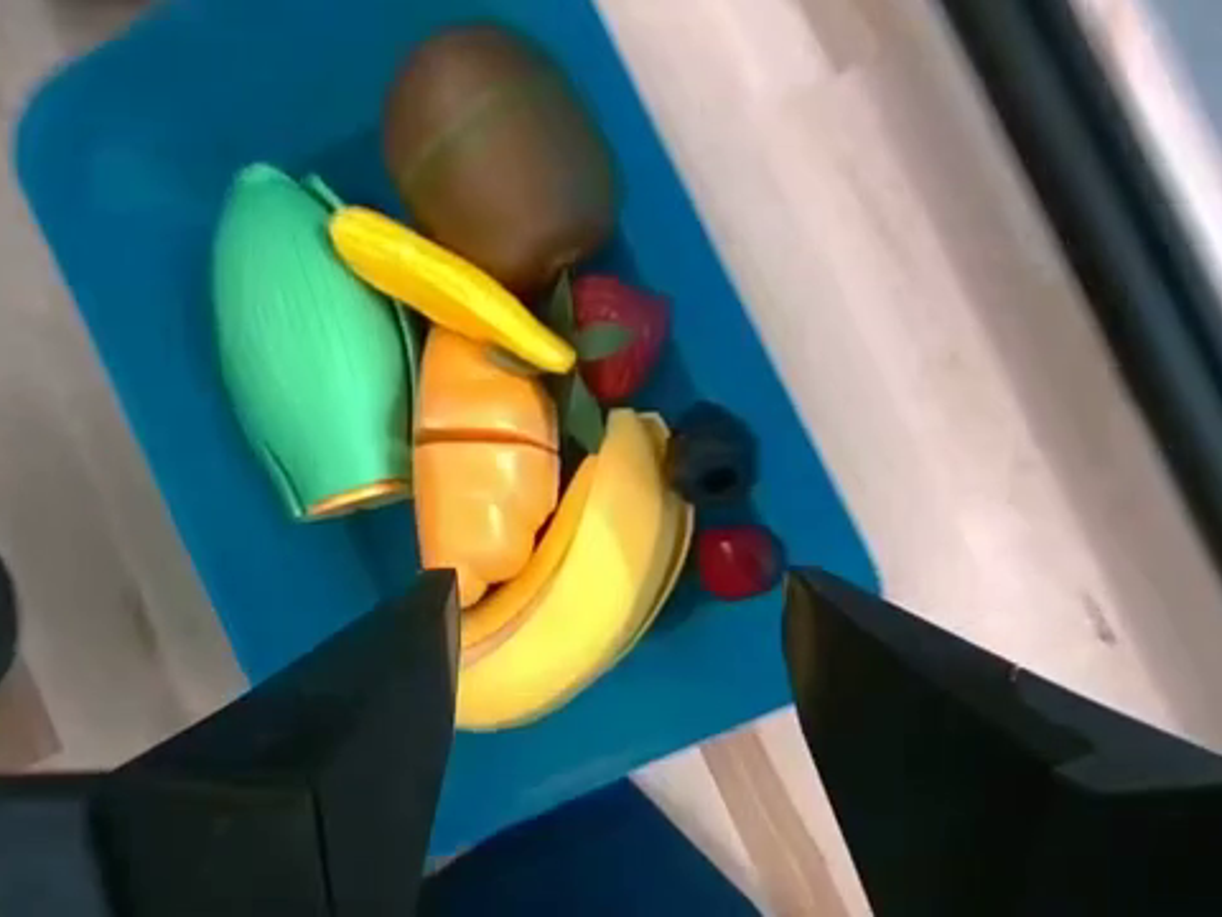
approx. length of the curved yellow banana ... 3.1 inches
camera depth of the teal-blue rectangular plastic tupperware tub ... 7.8 inches
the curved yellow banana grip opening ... 1.3 inches
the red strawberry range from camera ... 7.8 inches
